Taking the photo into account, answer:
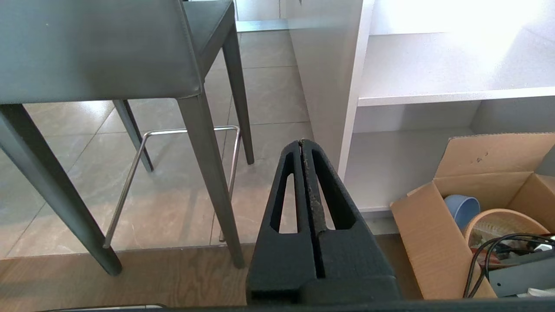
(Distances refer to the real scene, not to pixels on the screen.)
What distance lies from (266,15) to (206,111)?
1.928 metres

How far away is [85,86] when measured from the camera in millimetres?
410

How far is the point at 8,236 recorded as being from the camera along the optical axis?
87.1 centimetres

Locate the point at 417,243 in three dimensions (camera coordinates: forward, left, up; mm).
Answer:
(620, -307, -193)

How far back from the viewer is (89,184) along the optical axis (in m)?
1.029

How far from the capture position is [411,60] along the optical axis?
0.629 metres

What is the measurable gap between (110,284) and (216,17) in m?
0.735

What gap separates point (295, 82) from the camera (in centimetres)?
154.6

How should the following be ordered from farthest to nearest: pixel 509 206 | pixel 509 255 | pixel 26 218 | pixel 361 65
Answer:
pixel 26 218
pixel 509 206
pixel 509 255
pixel 361 65

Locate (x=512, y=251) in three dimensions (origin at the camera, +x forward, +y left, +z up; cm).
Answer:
(62.3, -52.4, -21.4)

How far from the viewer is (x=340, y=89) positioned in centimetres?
57.9

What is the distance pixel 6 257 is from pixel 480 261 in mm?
1235

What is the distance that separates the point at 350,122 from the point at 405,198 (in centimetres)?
28.8

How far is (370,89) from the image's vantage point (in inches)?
21.35

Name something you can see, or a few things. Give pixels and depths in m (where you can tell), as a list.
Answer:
- cardboard box (431, 231): 0.611 m
- grey panel (325, 65)

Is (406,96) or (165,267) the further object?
(165,267)

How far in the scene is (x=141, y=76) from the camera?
0.402 metres

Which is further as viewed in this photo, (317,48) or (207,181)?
(317,48)
